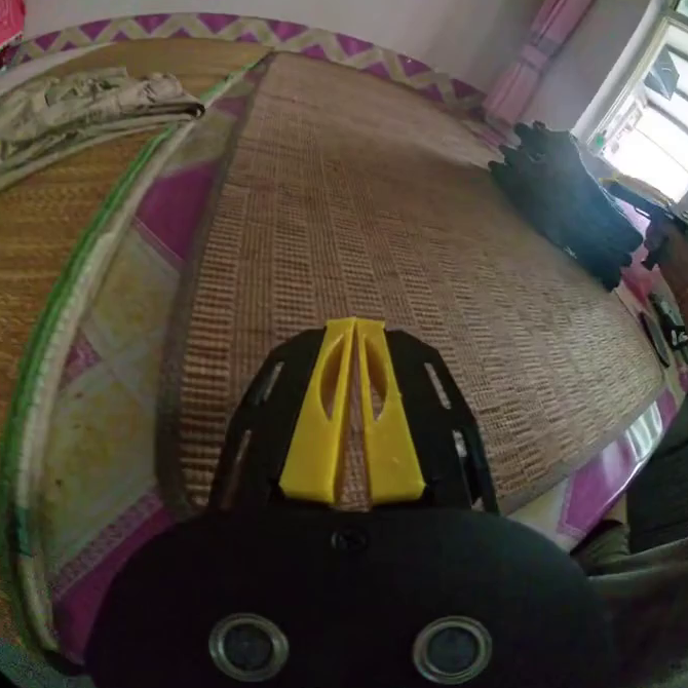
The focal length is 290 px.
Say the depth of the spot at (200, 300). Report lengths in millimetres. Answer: 209
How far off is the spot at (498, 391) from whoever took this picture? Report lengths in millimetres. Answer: 259
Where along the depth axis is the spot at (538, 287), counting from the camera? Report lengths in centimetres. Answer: 40.0
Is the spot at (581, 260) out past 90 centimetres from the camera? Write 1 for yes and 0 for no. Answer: 0
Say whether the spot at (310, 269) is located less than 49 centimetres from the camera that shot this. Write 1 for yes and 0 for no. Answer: 1
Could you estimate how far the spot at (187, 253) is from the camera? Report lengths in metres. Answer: 0.239
